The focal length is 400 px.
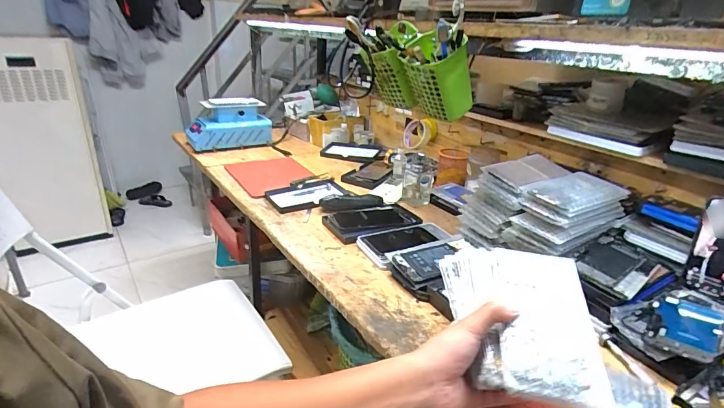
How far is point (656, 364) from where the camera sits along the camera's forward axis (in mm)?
505

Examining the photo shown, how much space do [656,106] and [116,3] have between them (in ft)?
6.47

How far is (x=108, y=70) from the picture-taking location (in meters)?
1.82

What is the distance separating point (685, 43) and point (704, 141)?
283 millimetres

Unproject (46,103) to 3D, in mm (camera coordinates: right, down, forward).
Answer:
(-1169, -371, 1464)

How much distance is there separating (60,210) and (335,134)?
1.21 metres

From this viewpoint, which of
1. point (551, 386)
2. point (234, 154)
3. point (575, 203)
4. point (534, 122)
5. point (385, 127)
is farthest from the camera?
point (385, 127)

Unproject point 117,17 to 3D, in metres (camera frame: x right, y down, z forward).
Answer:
(-1.053, -0.802, 1.699)

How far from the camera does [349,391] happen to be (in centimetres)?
37.0

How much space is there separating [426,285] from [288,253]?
0.26 metres

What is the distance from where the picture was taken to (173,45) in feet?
6.16

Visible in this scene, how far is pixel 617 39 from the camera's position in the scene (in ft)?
1.39

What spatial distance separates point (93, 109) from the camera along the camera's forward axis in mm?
1937

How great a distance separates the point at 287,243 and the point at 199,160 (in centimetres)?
50.1

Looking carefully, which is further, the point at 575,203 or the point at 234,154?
the point at 234,154

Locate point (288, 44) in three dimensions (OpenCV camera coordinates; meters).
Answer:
(-0.398, -0.861, 2.138)

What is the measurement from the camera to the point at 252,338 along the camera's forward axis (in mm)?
935

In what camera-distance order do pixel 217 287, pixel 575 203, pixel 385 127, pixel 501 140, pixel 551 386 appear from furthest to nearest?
pixel 385 127, pixel 217 287, pixel 501 140, pixel 575 203, pixel 551 386

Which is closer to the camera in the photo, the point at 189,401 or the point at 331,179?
the point at 189,401

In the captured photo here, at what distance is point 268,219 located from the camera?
828 millimetres

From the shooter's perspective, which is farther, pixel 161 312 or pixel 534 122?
pixel 161 312

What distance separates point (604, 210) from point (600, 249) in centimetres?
6.3

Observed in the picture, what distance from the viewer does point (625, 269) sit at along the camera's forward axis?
595mm
